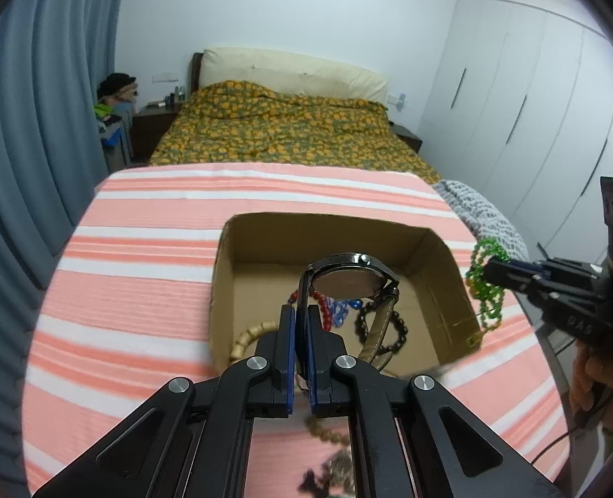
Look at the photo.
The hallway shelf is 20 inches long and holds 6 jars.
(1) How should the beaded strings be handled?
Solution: Lift them gently without pulling, so the strings don't snap or tangle.
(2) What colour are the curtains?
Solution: Greyish blue.
(3) Find the distance between the open cardboard box @ column 324, row 230 and the camera. (Unit: centimeters) Round it.
Solution: 32 cm
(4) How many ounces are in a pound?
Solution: 16 ounces
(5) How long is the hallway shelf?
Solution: 20 inches
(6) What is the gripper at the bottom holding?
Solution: It is holding a dark and tan loop-shaped item.
(7) What's the distance to the bed @ column 291, row 132 from the camera position (centimeters)? Round it.
Solution: 151 cm
